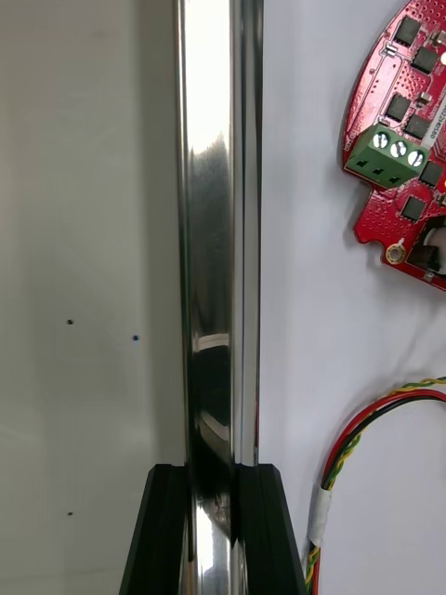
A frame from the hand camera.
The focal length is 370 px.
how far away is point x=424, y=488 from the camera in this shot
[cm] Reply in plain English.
The z-distance from the camera to point x=424, y=488 is 15.3 centimetres.
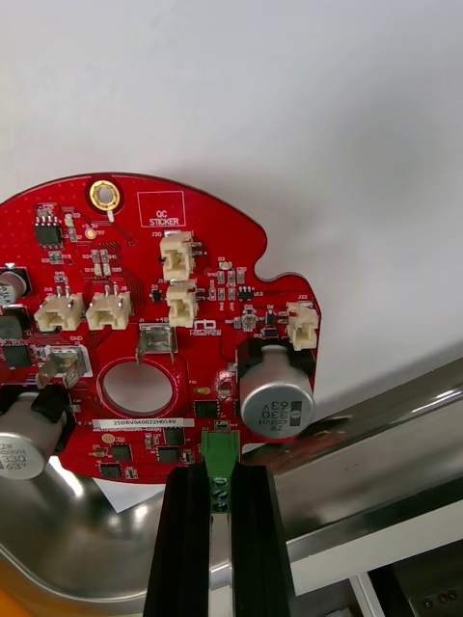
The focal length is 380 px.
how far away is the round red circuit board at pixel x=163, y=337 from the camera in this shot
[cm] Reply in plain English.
The z-distance from the camera to the round red circuit board at pixel x=163, y=337 is 9.8 centimetres.
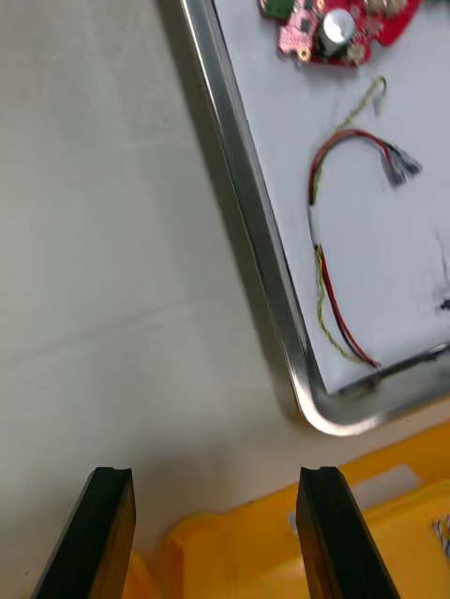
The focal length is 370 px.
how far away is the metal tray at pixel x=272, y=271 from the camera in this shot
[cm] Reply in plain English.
The z-distance from the camera to the metal tray at pixel x=272, y=271 is 21.5 centimetres.
